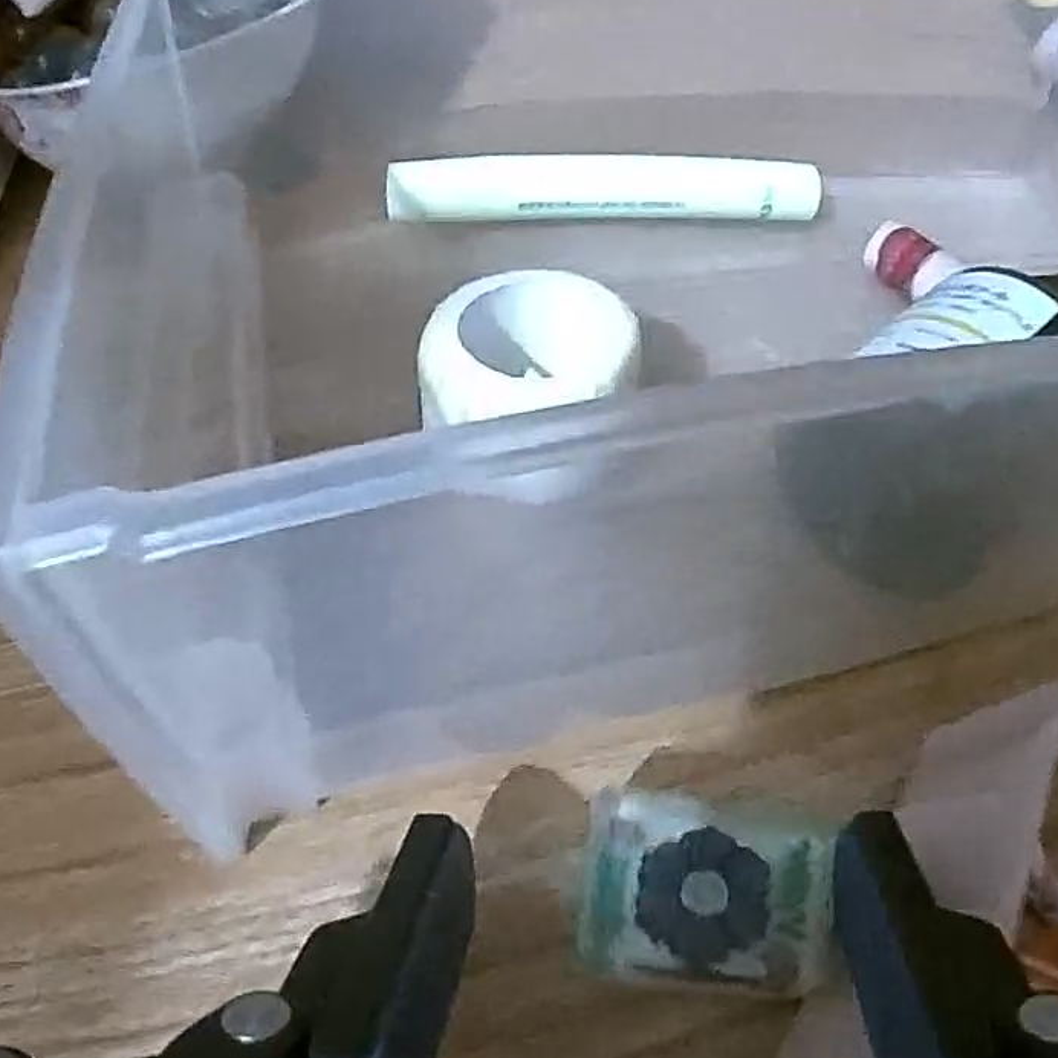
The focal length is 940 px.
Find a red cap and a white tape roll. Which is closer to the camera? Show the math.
Red cap: pixel (901, 259), depth ≈ 21.1 cm
White tape roll: pixel (529, 349), depth ≈ 16.1 cm
Compare the depths: 16.1 < 21.1
Answer: white tape roll
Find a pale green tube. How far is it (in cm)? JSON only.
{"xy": [606, 191], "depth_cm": 21.1}
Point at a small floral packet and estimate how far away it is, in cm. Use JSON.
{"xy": [708, 899], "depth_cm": 12.0}
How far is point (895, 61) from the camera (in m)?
0.23
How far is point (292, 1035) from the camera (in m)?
0.07
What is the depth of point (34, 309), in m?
0.08
